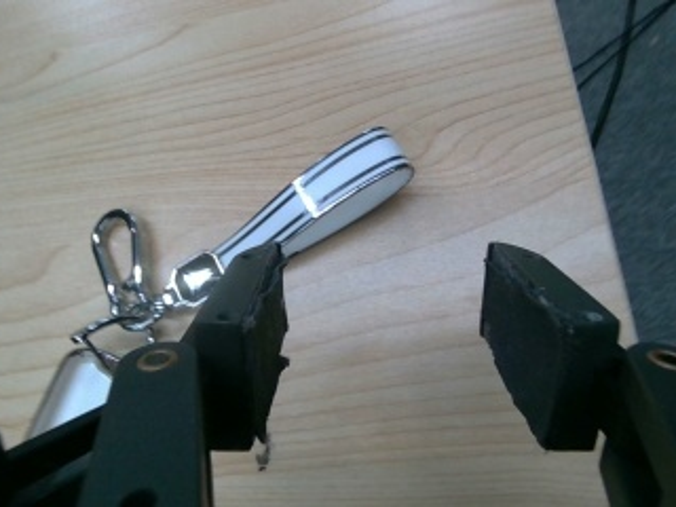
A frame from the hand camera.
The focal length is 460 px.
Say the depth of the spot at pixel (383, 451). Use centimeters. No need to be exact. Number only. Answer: 14
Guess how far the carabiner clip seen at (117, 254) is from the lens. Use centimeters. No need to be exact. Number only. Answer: 18
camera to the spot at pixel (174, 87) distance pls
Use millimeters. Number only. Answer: 193
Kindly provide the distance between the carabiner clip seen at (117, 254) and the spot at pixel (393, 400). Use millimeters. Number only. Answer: 116
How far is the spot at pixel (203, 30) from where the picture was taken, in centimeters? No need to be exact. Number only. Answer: 20
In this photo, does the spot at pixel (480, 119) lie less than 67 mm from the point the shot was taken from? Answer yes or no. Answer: No.
